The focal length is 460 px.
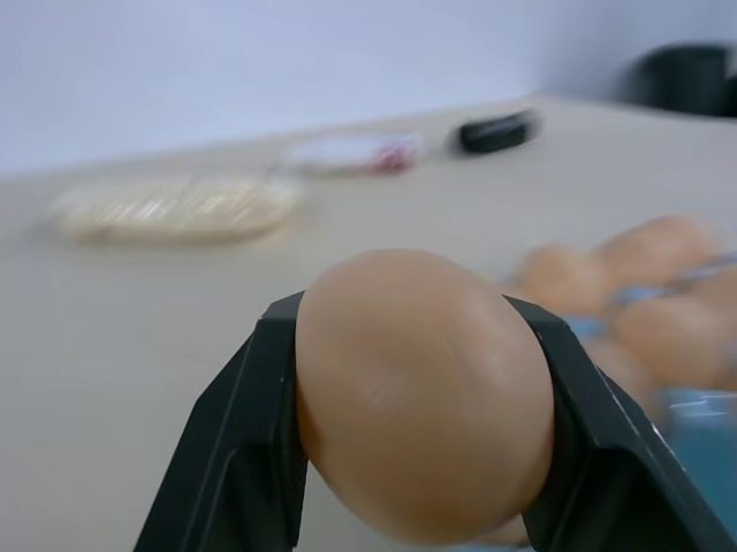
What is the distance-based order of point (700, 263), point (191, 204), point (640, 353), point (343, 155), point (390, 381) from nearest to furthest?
1. point (390, 381)
2. point (640, 353)
3. point (700, 263)
4. point (191, 204)
5. point (343, 155)

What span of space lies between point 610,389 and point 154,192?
1.313ft

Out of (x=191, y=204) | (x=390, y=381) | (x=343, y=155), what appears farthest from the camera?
(x=343, y=155)

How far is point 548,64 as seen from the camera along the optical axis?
84.4cm

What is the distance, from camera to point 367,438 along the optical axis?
0.061m

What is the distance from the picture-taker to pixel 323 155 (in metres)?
0.491

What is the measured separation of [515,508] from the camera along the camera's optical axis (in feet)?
0.201

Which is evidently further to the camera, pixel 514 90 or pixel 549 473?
pixel 514 90

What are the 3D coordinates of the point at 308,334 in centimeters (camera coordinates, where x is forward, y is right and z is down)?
(6.8, -0.9, 0.8)

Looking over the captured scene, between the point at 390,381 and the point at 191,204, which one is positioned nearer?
the point at 390,381

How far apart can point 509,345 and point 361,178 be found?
1.448 feet

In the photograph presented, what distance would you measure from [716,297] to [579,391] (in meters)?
0.161

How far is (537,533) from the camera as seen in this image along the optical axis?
67 mm

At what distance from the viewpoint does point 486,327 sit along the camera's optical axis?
0.210 feet

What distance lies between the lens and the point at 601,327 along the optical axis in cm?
16.9

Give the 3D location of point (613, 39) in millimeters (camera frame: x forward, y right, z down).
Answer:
(871, 478, -464)

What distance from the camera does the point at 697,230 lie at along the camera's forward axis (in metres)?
0.231

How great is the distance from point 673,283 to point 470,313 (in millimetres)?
181

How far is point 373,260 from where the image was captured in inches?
2.87

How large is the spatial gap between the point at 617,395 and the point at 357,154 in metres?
0.463

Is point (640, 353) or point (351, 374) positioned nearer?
point (351, 374)

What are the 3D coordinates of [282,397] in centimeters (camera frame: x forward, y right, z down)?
(6.1, -1.2, 1.6)
